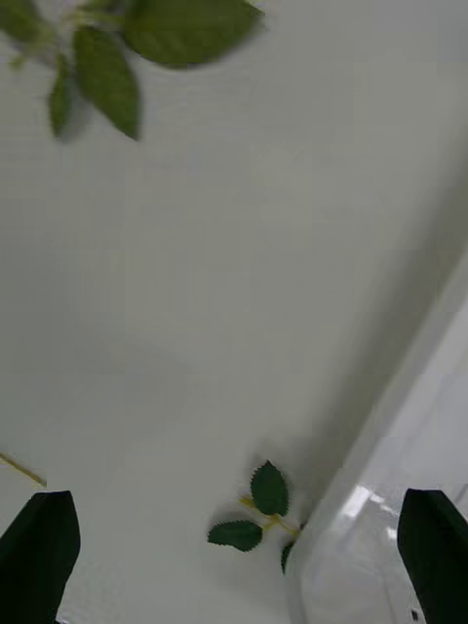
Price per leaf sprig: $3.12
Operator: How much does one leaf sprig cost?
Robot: $3.12
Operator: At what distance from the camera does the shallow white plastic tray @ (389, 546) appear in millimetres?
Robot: Depth: 258 mm.
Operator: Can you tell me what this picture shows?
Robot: Sprigs of green leaves lie on a plain pale grey surface beside a whitish plastic container, with two black gripper fingertips at the lower edges.
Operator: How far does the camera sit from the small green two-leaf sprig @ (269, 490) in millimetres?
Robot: The small green two-leaf sprig @ (269, 490) sits about 257 mm away.
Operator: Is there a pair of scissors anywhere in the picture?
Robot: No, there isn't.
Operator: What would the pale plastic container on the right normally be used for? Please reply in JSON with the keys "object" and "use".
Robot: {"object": "pale plastic container", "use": "holding or storing items"}
